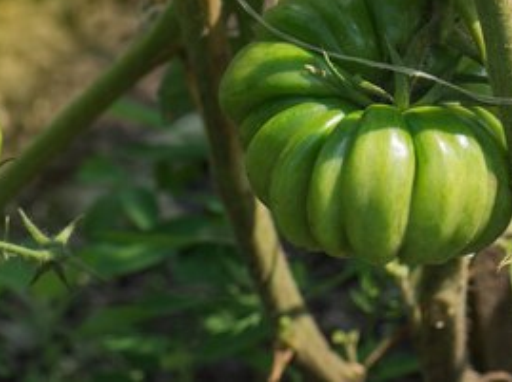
How wide do my fingers need to spread to hold the ribbed green tomato at pixel x=356, y=137, in millimetres? Format: JSON

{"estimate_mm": 86}

depth check: the thick stem at pixel x=130, y=61 vs the ribbed green tomato at pixel x=356, y=137, which is farther
Format: JSON

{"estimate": "thick stem"}

If I drew a straight line from the thick stem at pixel x=130, y=61 to the ribbed green tomato at pixel x=356, y=137, how long would it be, in millimetres? Format: JSON

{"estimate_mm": 148}

